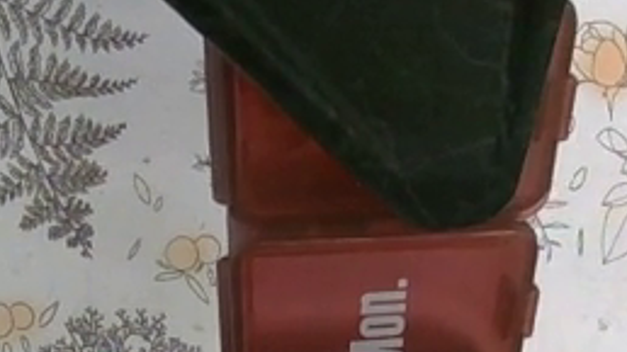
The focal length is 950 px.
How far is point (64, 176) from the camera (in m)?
0.274
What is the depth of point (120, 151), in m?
0.273
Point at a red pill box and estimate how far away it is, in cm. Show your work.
Position in the image: (382, 321)
Endpoints: (223, 330), (534, 313)
Apparent span = √((534 - 223)² + (330 - 313)²) = 311 px
Actual span ≈ 4.0 cm
Distance from the camera = focal length · actual span / apparent span = 950 · 4.0 / 311 = 12.2 cm
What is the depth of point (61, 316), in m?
0.284
